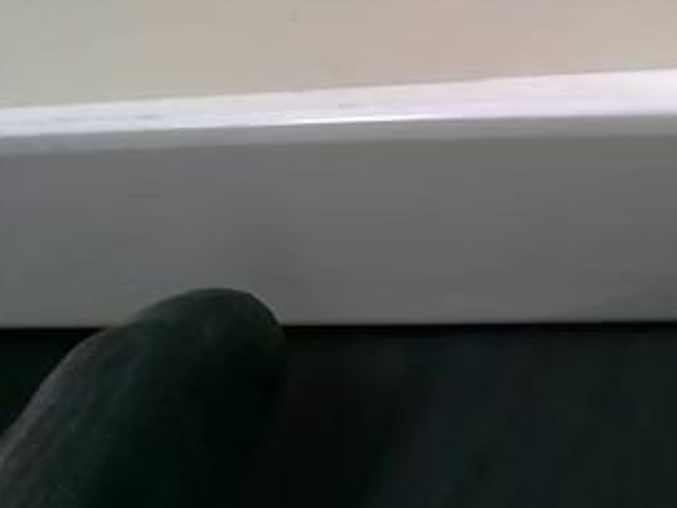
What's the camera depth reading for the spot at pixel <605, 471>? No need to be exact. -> 0.10 m
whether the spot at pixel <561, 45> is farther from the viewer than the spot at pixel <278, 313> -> yes
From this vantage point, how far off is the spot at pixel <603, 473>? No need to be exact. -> 0.10 m
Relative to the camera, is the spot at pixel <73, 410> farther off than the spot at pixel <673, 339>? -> no
